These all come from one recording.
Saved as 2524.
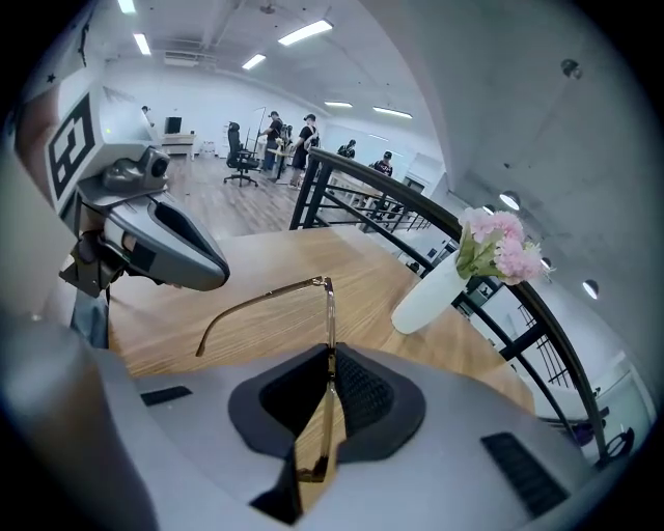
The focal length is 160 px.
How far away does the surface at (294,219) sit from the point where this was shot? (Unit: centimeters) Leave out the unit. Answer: 123
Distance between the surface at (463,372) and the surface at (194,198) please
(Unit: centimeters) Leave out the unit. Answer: 304
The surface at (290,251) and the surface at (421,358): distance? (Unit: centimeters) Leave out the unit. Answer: 39
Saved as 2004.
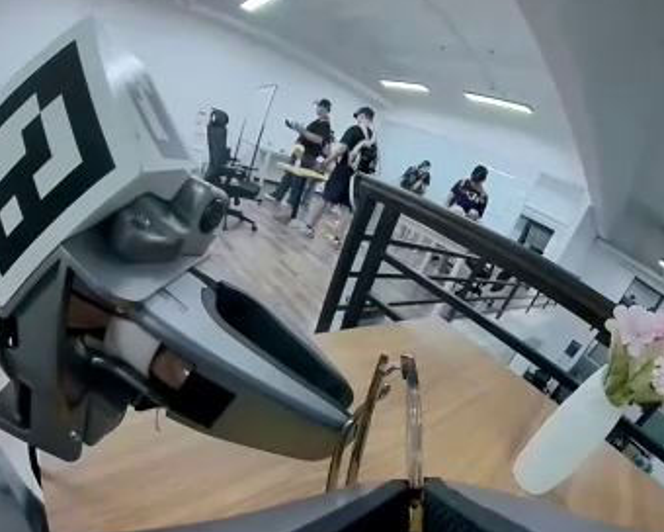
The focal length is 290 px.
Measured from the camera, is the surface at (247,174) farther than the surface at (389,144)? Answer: no
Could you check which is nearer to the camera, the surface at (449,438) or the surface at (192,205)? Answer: surface at (192,205)
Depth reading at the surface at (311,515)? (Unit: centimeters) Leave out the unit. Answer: 7
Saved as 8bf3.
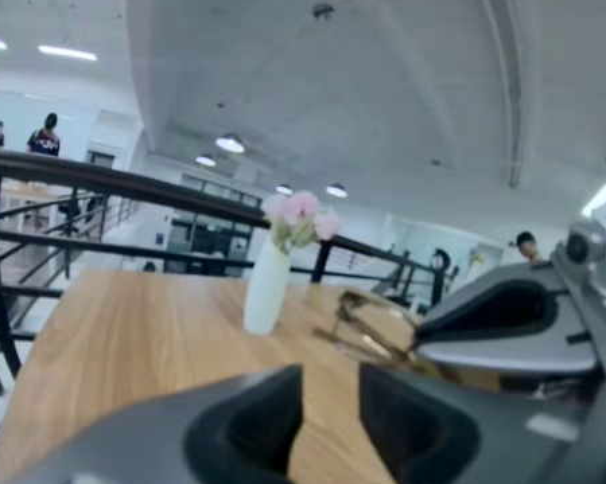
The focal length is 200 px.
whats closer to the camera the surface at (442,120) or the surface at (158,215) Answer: surface at (442,120)
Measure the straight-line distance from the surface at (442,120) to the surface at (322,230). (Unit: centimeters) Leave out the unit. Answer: 409
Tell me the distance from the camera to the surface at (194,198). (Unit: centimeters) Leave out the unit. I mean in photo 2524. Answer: 173
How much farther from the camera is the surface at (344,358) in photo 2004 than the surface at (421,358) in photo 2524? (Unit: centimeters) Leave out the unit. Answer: 18
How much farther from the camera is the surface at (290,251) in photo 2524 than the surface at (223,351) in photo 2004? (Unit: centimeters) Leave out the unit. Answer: 29
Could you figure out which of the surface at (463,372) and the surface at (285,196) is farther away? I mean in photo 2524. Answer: surface at (285,196)
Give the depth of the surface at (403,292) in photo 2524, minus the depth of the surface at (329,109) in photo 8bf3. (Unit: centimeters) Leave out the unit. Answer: -315
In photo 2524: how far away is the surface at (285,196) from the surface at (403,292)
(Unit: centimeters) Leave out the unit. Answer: 304
